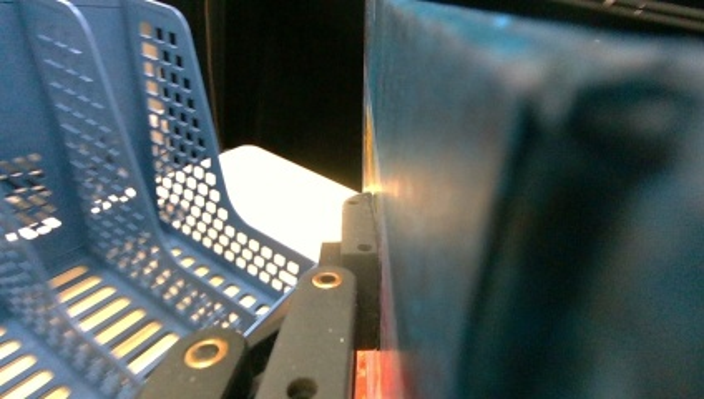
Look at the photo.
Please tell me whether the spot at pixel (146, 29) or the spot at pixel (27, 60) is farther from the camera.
The spot at pixel (146, 29)

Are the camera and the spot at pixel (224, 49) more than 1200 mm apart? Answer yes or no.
Yes

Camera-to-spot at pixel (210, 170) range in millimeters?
375 mm

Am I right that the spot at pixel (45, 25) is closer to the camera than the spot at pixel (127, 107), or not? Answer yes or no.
Yes

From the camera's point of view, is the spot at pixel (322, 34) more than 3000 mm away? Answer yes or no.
No

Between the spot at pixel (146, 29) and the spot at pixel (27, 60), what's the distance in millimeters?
101 mm

